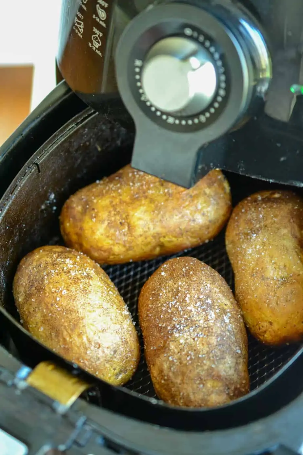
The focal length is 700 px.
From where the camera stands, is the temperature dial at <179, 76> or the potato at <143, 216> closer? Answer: It looks like the temperature dial is nearer.
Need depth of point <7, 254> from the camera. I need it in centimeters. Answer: Around 48.0 cm.
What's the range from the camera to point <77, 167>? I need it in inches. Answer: Estimated at 20.7 in.
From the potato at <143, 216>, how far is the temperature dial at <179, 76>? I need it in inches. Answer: The distance is about 7.2 in.
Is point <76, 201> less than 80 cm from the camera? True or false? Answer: true
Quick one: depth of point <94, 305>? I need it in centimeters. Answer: Close to 45.6 cm.
